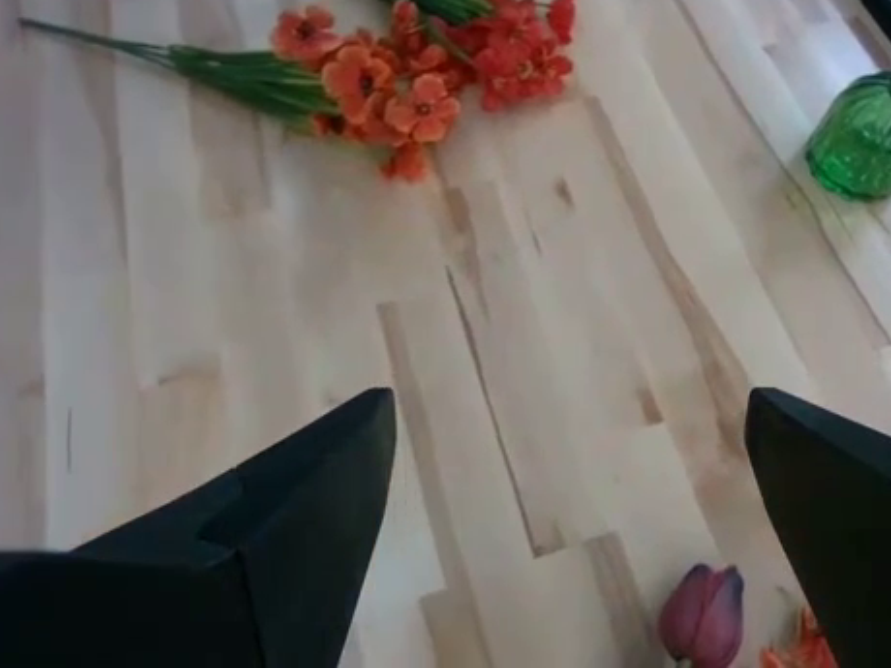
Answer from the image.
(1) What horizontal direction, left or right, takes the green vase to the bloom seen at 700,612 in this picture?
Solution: Left.
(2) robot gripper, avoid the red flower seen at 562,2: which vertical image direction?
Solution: Down.
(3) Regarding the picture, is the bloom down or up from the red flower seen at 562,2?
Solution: Down.
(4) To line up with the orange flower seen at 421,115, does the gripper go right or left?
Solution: Left.
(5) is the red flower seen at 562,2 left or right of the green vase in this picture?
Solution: Left.
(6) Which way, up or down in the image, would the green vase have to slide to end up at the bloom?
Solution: Down.
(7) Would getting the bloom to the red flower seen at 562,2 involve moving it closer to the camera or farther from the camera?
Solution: Farther.
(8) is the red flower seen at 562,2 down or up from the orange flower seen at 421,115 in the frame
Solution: Up.
